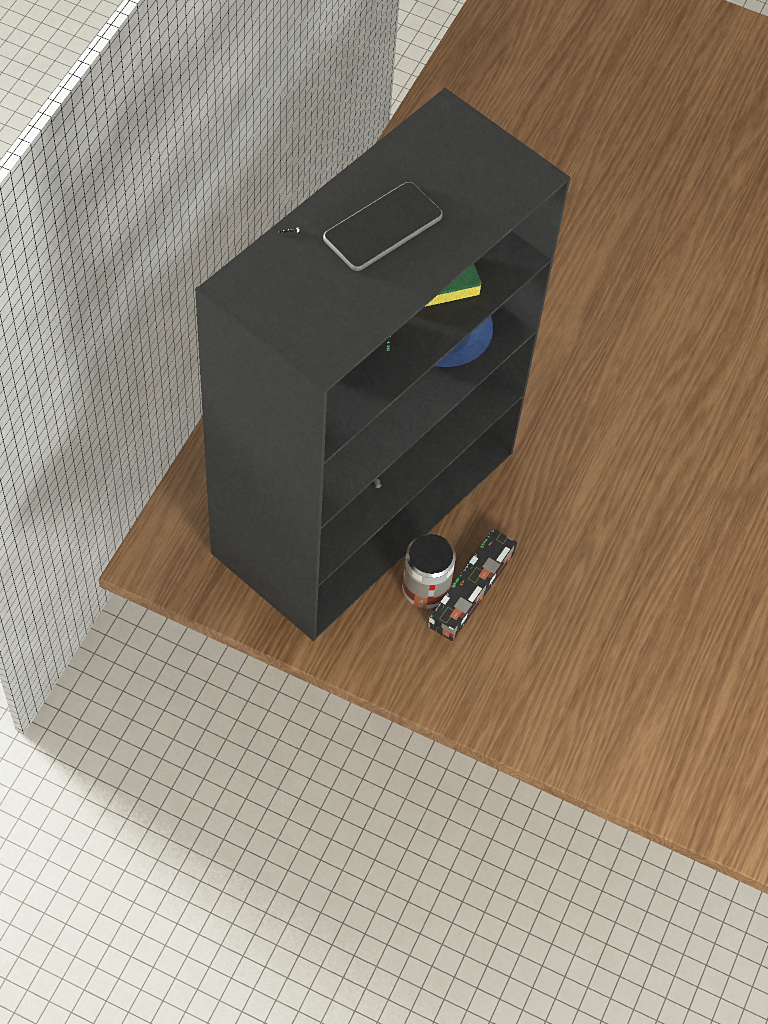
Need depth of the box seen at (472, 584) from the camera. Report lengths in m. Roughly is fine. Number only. 2.9
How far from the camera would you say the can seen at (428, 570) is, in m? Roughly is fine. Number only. 2.8
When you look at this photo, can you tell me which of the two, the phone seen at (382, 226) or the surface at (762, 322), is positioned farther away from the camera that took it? surface at (762, 322)
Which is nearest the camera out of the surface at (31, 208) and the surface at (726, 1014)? surface at (31, 208)
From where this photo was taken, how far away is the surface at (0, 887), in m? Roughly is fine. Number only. 3.5
